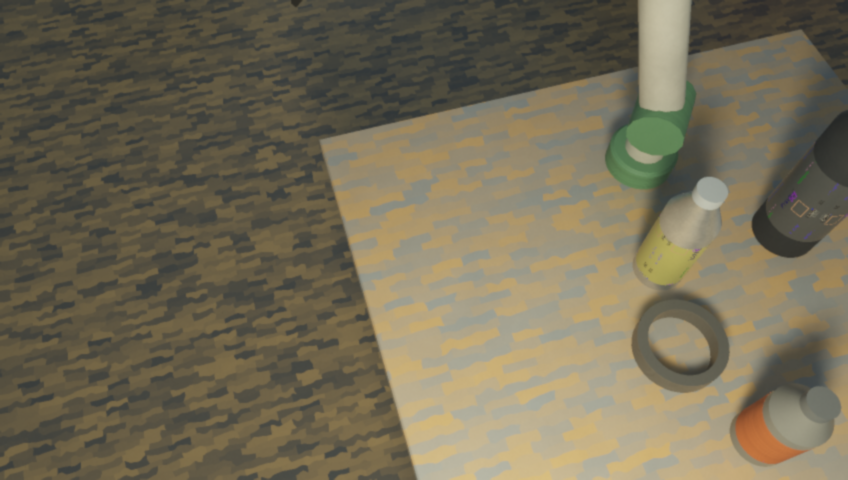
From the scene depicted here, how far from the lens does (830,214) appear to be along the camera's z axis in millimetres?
747

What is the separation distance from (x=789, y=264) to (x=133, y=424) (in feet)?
3.86

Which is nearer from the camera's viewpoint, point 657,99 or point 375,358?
point 657,99

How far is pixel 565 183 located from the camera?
0.88m

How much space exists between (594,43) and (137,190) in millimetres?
1221

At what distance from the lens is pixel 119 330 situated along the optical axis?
1.44m

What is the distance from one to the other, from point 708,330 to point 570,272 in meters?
0.16

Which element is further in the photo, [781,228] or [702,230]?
[781,228]

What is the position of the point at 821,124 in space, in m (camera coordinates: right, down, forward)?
(0.535, -0.155, 0.935)

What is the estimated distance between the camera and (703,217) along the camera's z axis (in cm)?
69.0

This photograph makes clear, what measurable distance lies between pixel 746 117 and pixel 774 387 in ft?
1.24

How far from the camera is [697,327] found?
787 mm

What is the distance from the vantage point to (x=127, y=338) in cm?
143.6

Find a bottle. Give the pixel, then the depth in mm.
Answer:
[785, 424], 638 mm

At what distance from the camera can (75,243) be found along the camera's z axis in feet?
5.05

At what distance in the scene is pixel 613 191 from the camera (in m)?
0.88

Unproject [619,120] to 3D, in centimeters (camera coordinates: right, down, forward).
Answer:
(26.2, -16.0, 93.1)

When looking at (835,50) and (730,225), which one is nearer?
(730,225)
